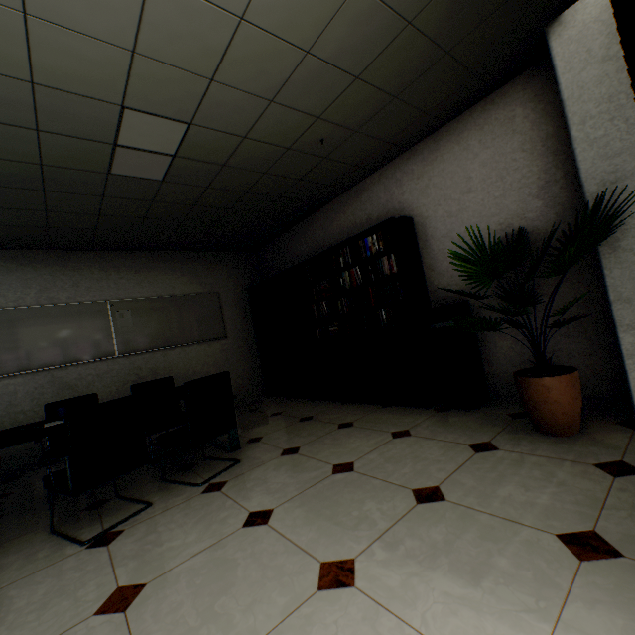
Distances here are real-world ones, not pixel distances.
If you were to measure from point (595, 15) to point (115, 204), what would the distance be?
15.2ft

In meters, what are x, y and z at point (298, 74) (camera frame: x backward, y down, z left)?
(-2.39, -1.82, 0.15)

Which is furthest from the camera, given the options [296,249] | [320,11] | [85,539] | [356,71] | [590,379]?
[296,249]

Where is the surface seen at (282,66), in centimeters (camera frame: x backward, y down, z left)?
(-229, -181, 25)

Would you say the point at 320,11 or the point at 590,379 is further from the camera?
the point at 590,379

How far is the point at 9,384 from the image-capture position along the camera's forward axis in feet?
13.8

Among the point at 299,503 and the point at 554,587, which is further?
the point at 299,503

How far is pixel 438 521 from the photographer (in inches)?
64.8

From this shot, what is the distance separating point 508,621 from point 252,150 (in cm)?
369

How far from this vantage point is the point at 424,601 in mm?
1208

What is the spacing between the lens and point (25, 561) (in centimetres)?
204

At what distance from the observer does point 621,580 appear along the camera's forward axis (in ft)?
3.74

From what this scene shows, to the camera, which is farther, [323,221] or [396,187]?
[323,221]

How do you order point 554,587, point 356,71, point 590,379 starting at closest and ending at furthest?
point 554,587, point 356,71, point 590,379

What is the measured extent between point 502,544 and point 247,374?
5.34 m

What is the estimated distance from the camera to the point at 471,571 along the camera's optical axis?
4.26ft

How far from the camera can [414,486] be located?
6.62 ft

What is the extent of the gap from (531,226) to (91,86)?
3.67 meters

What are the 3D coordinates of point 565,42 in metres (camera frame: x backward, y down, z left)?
(-2.30, -2.00, -1.80)

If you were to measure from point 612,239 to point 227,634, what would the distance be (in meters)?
3.18

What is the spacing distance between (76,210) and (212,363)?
124 inches

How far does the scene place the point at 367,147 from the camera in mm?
3570

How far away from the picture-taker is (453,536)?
59.8 inches
